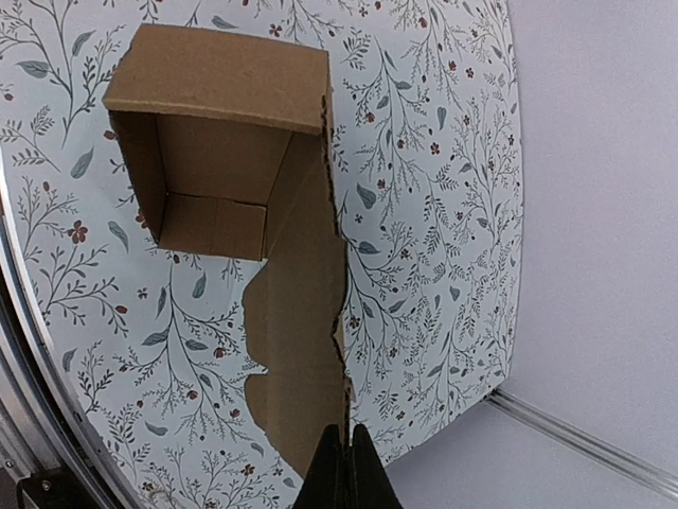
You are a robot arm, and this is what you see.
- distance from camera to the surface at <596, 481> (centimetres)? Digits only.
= 45.6
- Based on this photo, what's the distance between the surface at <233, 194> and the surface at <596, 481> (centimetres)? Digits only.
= 75.3
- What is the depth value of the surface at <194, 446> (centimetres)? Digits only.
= 34.5
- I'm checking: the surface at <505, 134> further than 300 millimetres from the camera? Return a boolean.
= true
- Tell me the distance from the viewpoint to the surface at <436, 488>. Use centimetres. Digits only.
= 53.2
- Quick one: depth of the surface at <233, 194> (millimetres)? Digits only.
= 282
